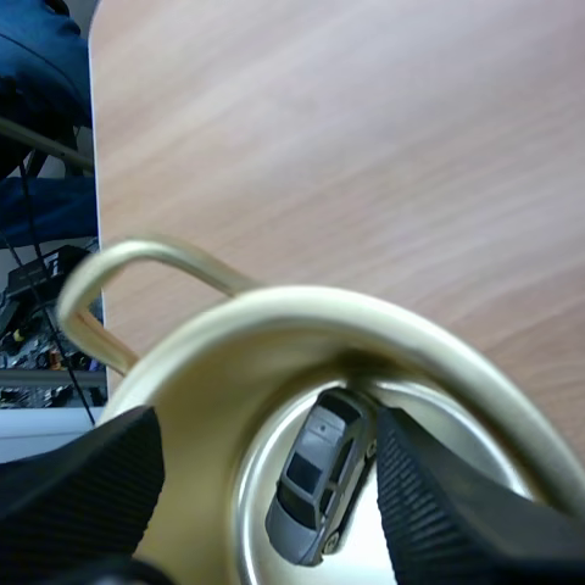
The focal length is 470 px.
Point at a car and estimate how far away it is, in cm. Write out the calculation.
Position in the image: (333, 451)
Opposite edges: (288, 561), (356, 392)
Size in pixels = √((356 − 288)² + (561 − 392)²) = 182 px
True size ≈ 6.5 cm
Depth = focal length × true size / size in pixels = 470 × 6.5 / 182 = 16.8 cm
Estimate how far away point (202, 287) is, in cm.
24.3
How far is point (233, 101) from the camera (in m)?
0.255
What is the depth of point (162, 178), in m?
0.273
